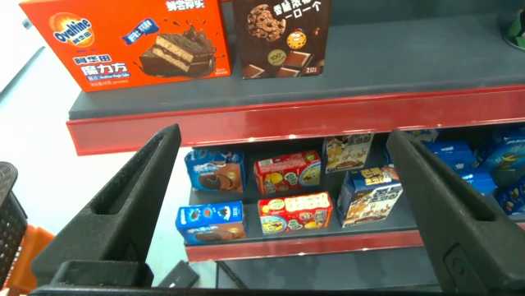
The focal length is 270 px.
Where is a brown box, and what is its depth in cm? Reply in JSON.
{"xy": [281, 25], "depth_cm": 16.9}
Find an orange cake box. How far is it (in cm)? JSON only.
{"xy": [126, 43], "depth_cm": 17.9}
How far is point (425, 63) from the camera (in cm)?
20.7
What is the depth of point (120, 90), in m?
0.203
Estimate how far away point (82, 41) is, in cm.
17.6
